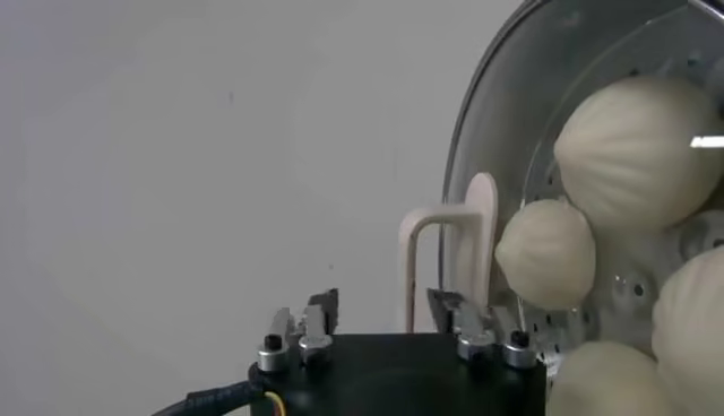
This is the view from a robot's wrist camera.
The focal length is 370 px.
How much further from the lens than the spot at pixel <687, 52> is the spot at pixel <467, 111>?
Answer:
3.7 inches
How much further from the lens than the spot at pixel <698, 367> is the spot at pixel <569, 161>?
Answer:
2.4 inches
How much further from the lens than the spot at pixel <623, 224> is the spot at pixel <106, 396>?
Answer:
13.9 inches
